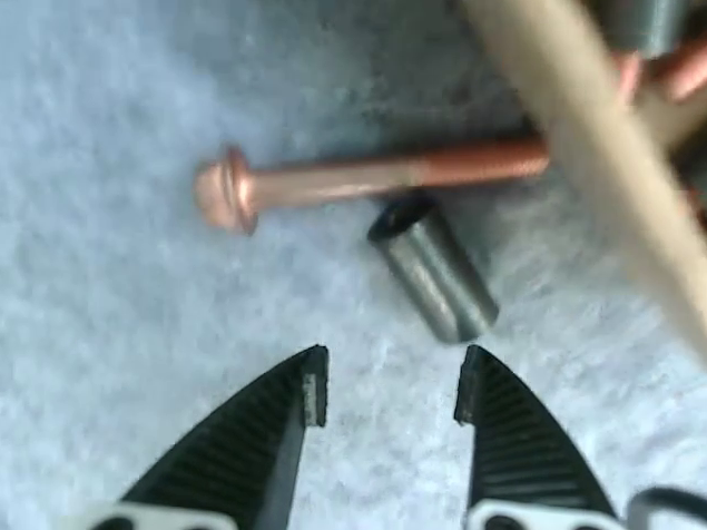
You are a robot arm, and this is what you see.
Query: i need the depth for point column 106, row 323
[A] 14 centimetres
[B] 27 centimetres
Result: A
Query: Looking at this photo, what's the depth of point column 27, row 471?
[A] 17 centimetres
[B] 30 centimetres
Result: A
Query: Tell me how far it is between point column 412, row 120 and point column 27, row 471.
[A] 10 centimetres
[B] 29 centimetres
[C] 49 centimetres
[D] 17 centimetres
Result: D
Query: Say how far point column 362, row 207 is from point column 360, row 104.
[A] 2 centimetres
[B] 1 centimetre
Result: A
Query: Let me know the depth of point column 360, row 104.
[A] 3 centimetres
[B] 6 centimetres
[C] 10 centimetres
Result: C
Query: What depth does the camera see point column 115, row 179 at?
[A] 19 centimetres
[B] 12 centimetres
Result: B
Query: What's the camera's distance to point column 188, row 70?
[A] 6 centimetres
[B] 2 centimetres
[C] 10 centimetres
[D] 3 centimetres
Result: C
